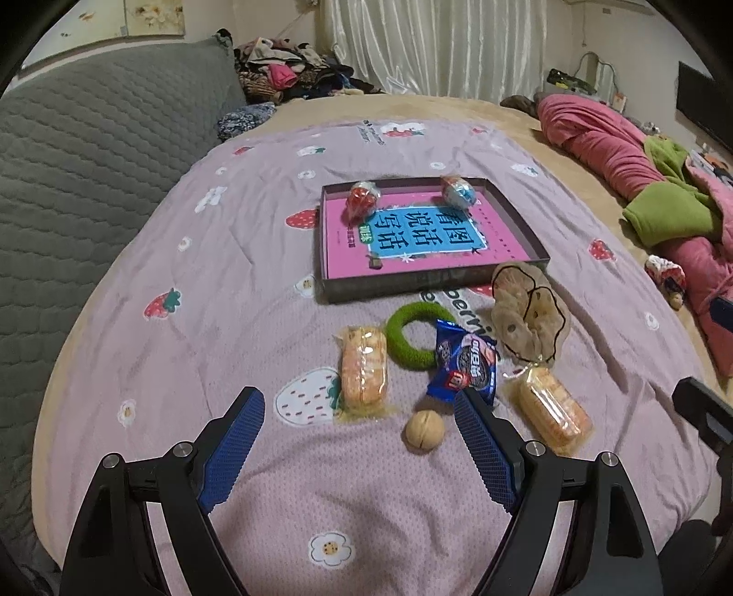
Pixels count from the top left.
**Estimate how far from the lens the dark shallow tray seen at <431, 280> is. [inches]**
12.8 in from the camera.

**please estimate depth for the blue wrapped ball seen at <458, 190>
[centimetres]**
The camera is 39.0 cm from the blue wrapped ball seen at <458, 190>.

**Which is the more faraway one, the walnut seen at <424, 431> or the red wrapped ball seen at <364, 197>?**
The red wrapped ball is further.

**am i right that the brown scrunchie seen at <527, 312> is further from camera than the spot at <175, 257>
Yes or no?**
no

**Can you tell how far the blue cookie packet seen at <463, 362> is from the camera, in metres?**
That's 0.231 m.

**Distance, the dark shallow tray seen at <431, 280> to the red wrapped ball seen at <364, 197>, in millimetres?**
162 mm or so.

